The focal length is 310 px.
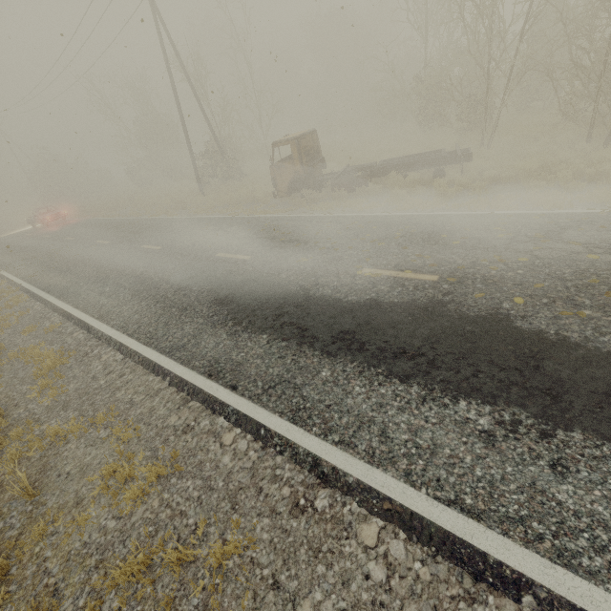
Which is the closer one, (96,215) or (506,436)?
(506,436)

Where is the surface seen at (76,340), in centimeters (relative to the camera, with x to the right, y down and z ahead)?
(-545, 83, 729)

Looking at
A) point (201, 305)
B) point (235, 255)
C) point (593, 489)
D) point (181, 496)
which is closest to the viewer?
point (593, 489)

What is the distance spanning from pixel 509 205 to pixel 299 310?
6.30 meters

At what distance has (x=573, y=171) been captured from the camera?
855 centimetres

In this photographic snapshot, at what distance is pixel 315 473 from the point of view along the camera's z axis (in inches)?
129

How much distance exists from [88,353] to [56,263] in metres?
9.67

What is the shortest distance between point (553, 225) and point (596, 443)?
5.10 m

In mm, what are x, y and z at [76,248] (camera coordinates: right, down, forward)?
(-11227, -2789, 15000)

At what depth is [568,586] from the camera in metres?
2.11

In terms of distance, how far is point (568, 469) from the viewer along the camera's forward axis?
2.63 meters

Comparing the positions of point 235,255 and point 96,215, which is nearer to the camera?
point 235,255

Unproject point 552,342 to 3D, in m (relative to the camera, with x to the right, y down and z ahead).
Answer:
(3.00, 0.45, 3.72)

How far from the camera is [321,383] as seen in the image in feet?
13.5

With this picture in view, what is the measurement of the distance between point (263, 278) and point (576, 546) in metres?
6.23

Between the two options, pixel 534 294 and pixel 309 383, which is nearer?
pixel 309 383

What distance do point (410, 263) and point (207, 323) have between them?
4.25 m

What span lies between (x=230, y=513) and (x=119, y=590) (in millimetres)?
1115

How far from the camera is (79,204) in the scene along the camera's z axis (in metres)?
33.0

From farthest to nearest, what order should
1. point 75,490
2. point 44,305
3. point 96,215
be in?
point 96,215, point 44,305, point 75,490

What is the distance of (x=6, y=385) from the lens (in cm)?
635

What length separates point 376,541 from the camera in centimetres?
267

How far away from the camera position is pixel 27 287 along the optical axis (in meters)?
11.6
